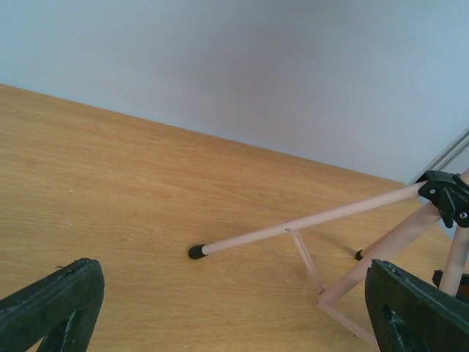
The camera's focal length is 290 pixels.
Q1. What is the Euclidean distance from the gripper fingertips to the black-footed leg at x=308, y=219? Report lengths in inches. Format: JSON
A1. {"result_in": 10.1}

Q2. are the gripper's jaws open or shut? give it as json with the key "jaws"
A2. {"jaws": "open"}

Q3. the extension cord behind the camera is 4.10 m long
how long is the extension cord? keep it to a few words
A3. 4.10 m

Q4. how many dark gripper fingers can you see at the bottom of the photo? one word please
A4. two

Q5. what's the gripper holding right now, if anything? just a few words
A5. nothing at all

